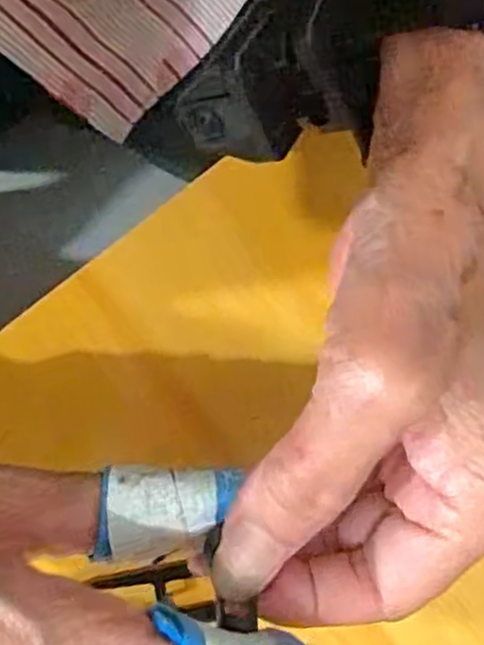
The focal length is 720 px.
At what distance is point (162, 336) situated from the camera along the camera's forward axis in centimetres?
28.3

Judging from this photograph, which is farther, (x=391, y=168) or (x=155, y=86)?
(x=155, y=86)

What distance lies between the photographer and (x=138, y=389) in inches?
10.92

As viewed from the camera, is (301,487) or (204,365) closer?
(301,487)

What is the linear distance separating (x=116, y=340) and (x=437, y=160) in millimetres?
157

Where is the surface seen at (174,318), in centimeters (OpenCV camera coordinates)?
(-2.6, -0.1, 28.4)

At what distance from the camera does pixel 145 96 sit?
344 mm

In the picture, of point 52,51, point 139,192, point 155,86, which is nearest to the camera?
point 52,51

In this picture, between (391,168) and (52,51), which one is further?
(52,51)

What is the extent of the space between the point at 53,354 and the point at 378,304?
168 millimetres

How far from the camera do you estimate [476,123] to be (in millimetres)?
168

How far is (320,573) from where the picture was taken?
0.18m

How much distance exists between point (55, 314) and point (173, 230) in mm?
56

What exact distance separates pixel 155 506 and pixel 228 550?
0.02 metres

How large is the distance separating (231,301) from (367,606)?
0.465 ft

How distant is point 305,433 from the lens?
0.15 metres

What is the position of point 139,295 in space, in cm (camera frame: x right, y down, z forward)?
(-4.0, -1.0, 28.5)

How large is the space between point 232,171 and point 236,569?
170mm

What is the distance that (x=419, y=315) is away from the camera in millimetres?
144

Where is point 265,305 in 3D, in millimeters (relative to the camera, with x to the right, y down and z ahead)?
(9, -6, 282)

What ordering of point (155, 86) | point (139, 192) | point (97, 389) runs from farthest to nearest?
1. point (139, 192)
2. point (155, 86)
3. point (97, 389)

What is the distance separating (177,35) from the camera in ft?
1.09

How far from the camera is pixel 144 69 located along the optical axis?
0.34 meters
